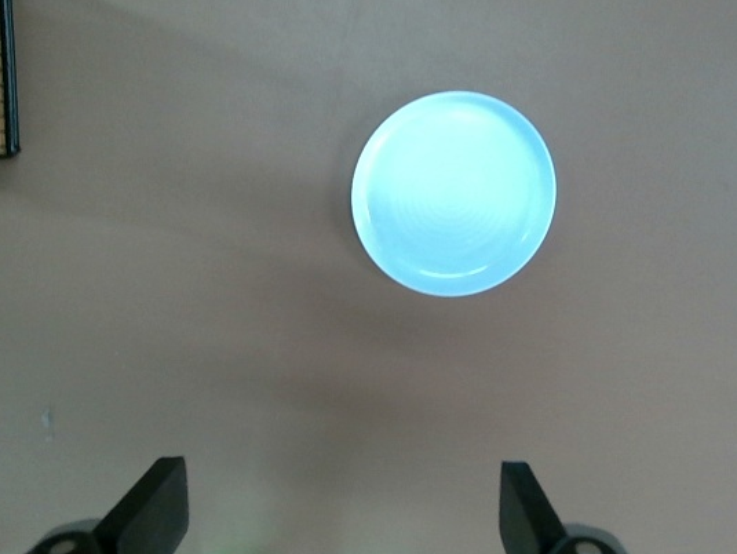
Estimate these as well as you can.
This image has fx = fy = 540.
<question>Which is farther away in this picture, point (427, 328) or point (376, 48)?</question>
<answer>Point (427, 328) is the farther one.</answer>
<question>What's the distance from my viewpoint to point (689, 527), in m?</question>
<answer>About 0.613 m from the camera.</answer>
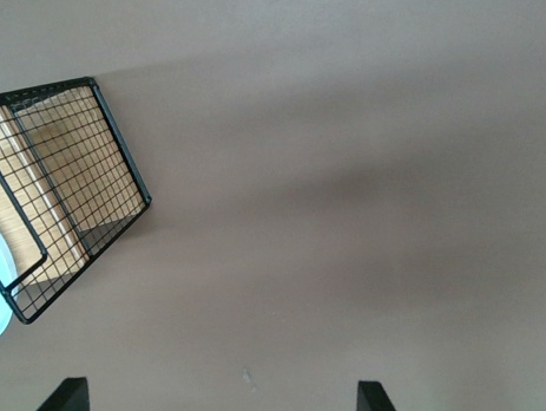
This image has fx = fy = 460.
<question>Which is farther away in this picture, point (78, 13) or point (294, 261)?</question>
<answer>Point (294, 261) is the farther one.</answer>
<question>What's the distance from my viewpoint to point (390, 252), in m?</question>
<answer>About 0.530 m from the camera.</answer>
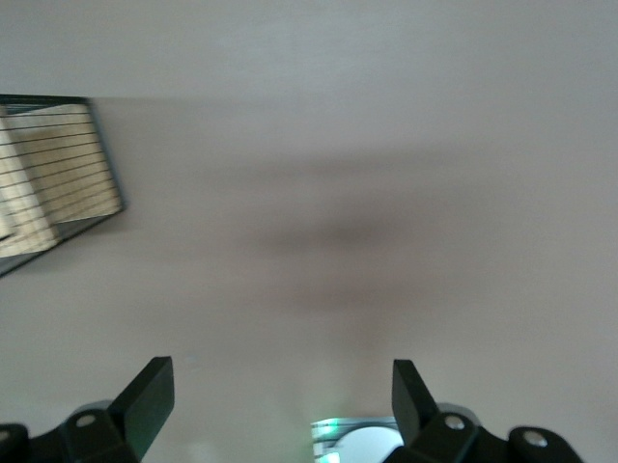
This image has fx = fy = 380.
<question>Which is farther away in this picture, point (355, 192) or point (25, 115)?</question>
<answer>Point (355, 192) is the farther one.</answer>
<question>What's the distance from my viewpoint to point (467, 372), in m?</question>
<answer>About 0.633 m from the camera.</answer>
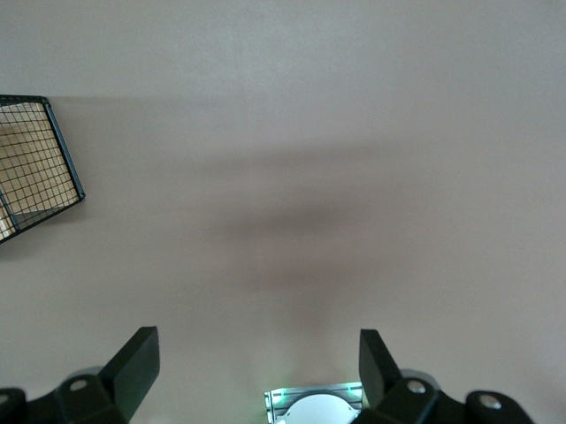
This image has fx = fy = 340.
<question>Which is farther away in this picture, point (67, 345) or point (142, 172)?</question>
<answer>Point (67, 345) is the farther one.</answer>
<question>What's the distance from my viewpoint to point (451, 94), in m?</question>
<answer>About 0.503 m from the camera.</answer>
